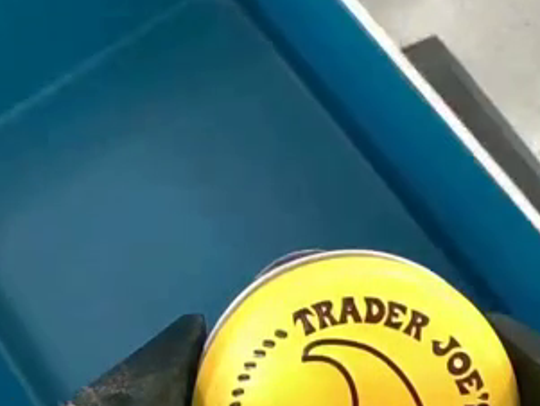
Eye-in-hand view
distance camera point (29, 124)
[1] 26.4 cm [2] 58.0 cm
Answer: [1]
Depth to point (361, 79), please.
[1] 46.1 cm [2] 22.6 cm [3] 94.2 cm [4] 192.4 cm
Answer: [2]
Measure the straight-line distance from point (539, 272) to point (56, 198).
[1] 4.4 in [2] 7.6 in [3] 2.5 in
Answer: [2]
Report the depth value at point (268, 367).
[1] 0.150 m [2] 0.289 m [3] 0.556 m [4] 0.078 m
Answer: [4]
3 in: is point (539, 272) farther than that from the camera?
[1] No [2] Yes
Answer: [2]
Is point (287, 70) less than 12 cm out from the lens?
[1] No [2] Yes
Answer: [1]
